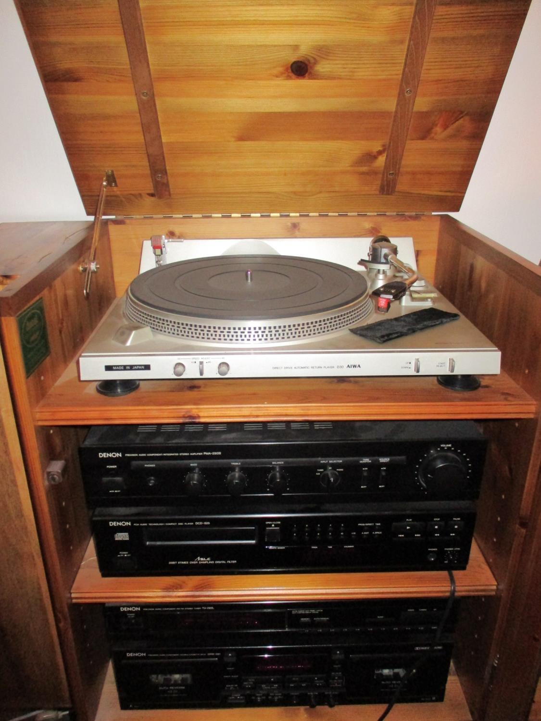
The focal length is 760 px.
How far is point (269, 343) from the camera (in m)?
0.817
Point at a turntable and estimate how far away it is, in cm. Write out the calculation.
Position in the image: (281, 314)
Opposite edges: (107, 314), (494, 346)
Size in pixels = sqrt((494 - 107)^2 + (346 - 314)^2) = 388 px
Actual size ≈ 43.5 cm
Depth = focal length * actual size / size in pixels = 760 * 43.5 / 388 = 85.2 cm
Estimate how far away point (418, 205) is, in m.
1.088
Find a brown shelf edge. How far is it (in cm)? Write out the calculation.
Position in the image: (279, 584)
Opposite edges: (71, 590), (496, 581)
Size in pixels = sqrt((496 - 71)^2 + (590 - 581)^2) = 425 px
Actual size ≈ 51.2 cm
Depth = focal length * actual size / size in pixels = 760 * 51.2 / 425 = 91.6 cm
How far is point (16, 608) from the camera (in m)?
0.878
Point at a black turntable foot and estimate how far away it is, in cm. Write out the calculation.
Position in the image: (117, 387)
Opposite edges: (96, 389), (138, 386)
Size in pixels = sqrt((138 - 96)^2 + (389 - 386)^2) = 42 px
Actual size ≈ 4.7 cm
Depth = focal length * actual size / size in pixels = 760 * 4.7 / 42 = 85.0 cm
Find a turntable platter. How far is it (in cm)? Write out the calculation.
Position in the image: (249, 298)
Opposite edges: (128, 301), (368, 296)
Size in pixels = sqrt((368 - 128)^2 + (301 - 296)^2) = 240 px
Actual size ≈ 28.0 cm
Depth = focal length * actual size / size in pixels = 760 * 28.0 / 240 = 88.7 cm
